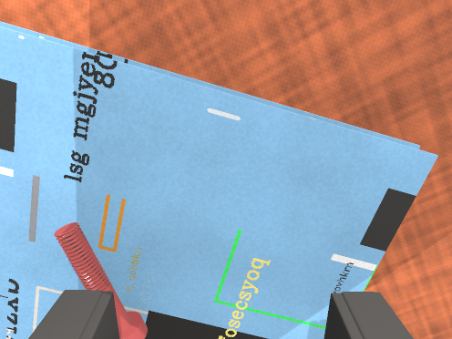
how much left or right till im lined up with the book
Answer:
left by 16 mm
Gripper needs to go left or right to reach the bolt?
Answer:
left
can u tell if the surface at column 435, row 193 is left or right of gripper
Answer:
right
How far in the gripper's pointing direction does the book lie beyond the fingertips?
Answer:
11 mm
